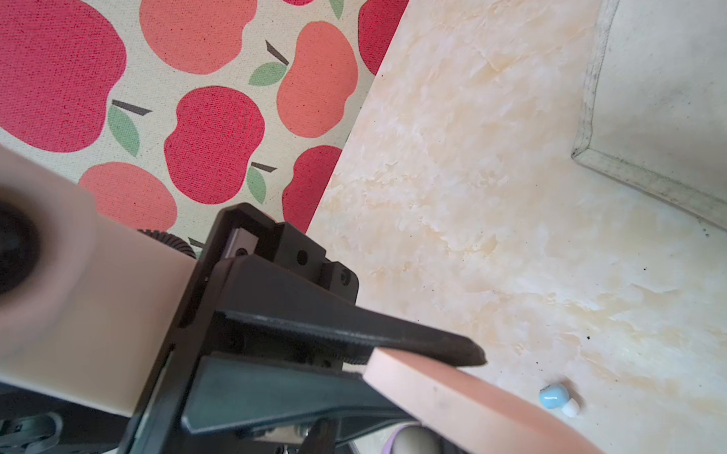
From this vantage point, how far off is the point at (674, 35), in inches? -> The depth is 7.3 inches.
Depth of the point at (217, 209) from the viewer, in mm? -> It's about 628 millimetres away.
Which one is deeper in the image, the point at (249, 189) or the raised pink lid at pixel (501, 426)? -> The point at (249, 189), I'd say.
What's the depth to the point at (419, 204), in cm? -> I'd estimate 43.6 centimetres.
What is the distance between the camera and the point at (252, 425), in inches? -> The camera is 3.6 inches from the point at (252, 425).
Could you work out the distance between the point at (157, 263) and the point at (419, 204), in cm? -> Best guess: 35.0 centimetres.
